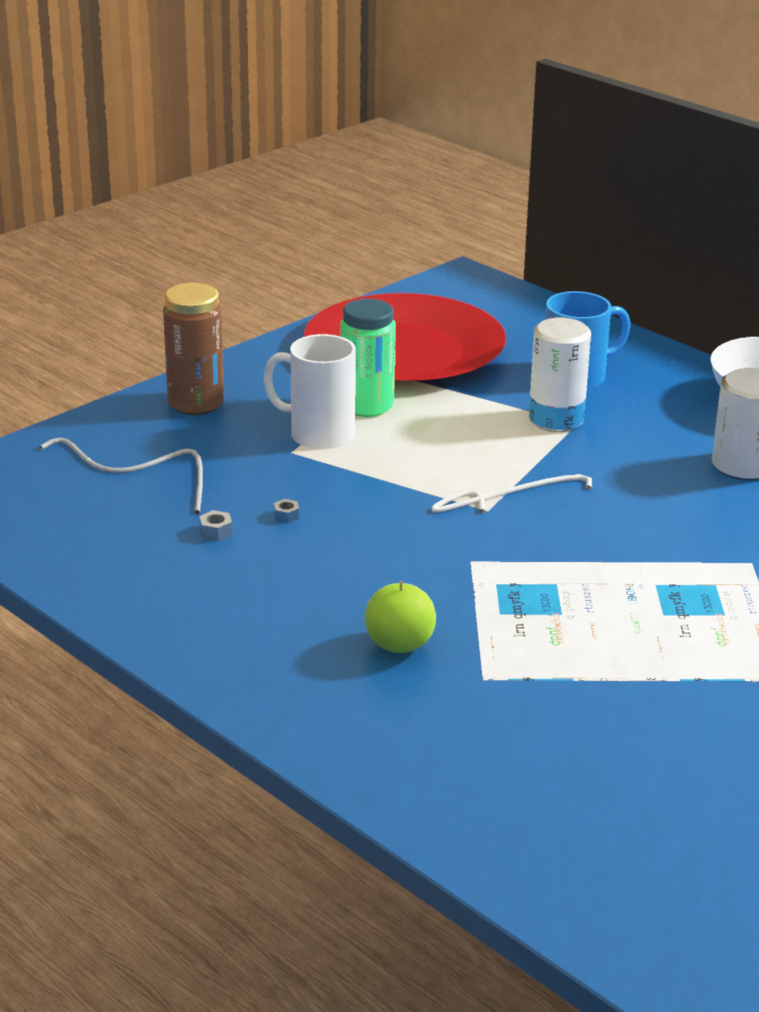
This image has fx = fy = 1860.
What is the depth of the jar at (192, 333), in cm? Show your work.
True size ~ 15.6 cm
Edge pixels: (190, 282), (196, 414)
Size in pixels = sqrt((196 - 190)**2 + (414 - 282)**2) = 132 px
Distance = focal length * true size / size in pixels = 1860 * 15.6 / 132 = 219.8 cm
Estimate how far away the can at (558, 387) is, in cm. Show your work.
True size ~ 13.4 cm
Edge pixels: (556, 431), (563, 318)
Size in pixels = sqrt((563 - 556)**2 + (431 - 318)**2) = 113 px
Distance = focal length * true size / size in pixels = 1860 * 13.4 / 113 = 220.6 cm
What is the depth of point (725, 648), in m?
1.826
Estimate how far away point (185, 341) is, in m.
2.174
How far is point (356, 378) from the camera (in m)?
2.201
